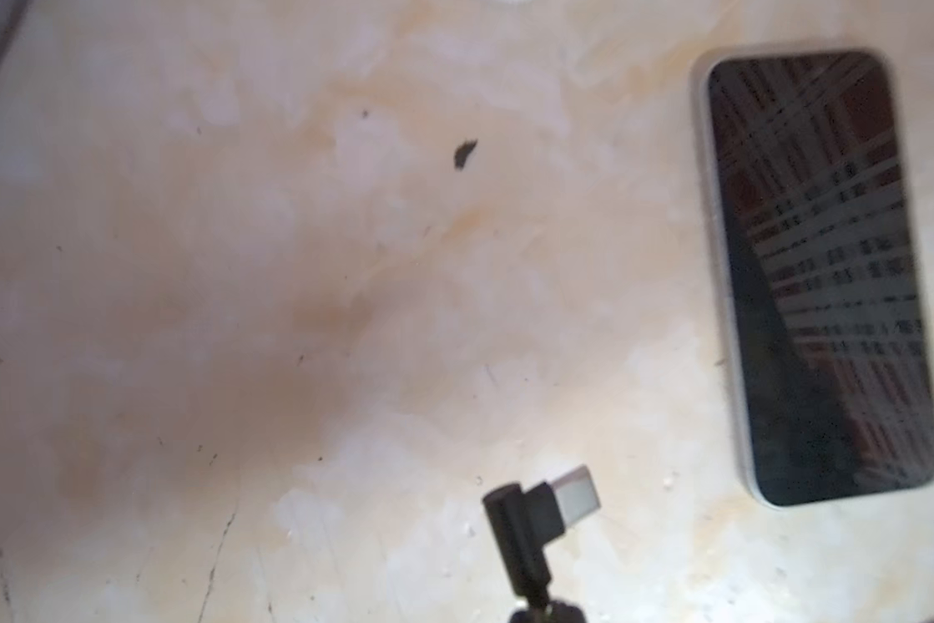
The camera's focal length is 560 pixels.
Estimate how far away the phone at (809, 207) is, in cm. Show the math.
True size ≈ 14.9 cm
Edge pixels: (790, 49), (846, 496)
Size in pixels = √((846 - 790)² + (496 - 49)²) = 450 px
Distance = focal length · true size / size in pixels = 560 · 14.9 / 450 = 18.5 cm
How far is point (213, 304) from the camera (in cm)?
18.5
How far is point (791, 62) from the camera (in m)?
0.203
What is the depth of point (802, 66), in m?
0.204
